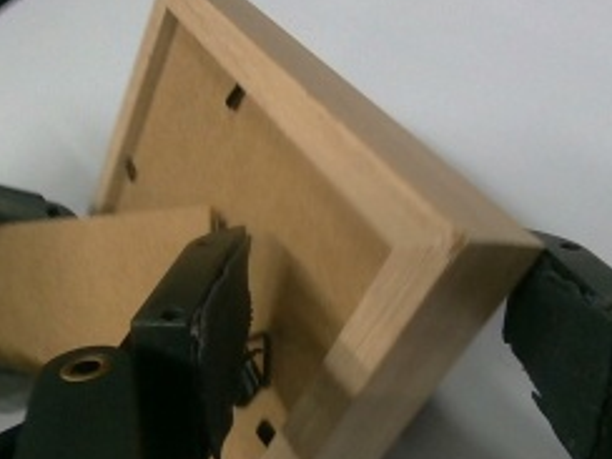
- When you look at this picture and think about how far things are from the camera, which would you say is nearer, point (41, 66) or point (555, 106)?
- Point (555, 106).
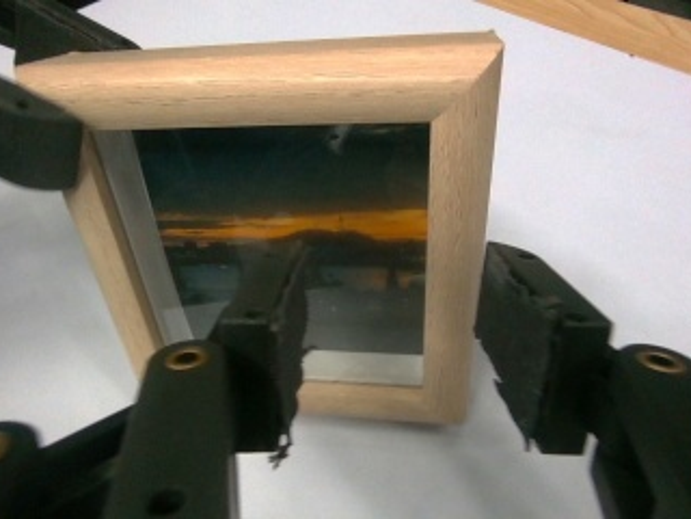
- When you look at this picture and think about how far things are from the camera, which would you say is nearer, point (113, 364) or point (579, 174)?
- Point (113, 364).
